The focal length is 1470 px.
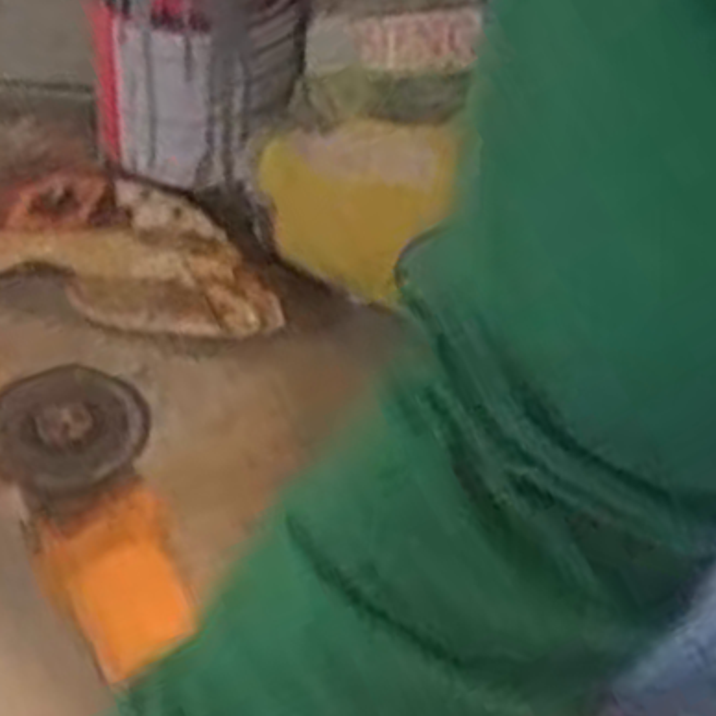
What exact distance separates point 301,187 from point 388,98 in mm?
88

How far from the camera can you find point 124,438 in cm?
76.6

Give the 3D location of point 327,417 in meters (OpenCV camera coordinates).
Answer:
(-0.020, 0.037, 0.942)

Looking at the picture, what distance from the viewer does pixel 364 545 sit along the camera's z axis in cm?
38.9

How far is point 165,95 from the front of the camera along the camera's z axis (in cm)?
104.9

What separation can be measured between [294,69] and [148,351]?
10.01 inches

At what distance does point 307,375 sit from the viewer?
3.104 ft

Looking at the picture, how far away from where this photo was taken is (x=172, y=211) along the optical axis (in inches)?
41.11

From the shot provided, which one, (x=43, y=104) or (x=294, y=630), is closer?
(x=294, y=630)

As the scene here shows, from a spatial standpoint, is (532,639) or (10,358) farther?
(10,358)

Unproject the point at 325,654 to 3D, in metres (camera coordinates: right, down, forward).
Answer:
(-0.009, 0.074, 0.384)

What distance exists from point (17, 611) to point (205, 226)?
13.11 inches

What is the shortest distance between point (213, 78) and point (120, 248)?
0.492 feet

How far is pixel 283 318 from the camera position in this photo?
96.1 cm

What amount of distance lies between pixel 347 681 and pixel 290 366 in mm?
569

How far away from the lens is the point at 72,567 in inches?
29.73

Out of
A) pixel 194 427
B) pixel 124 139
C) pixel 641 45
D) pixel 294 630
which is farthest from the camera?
pixel 124 139

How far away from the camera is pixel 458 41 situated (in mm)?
881

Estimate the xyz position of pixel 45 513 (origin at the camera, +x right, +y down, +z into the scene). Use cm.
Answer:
(-15.9, 7.8, 75.3)

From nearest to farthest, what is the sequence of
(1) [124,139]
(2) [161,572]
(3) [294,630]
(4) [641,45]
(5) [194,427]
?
1. (4) [641,45]
2. (3) [294,630]
3. (2) [161,572]
4. (5) [194,427]
5. (1) [124,139]

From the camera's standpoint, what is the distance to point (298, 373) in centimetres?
94.6

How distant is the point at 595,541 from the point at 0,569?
1.663 feet
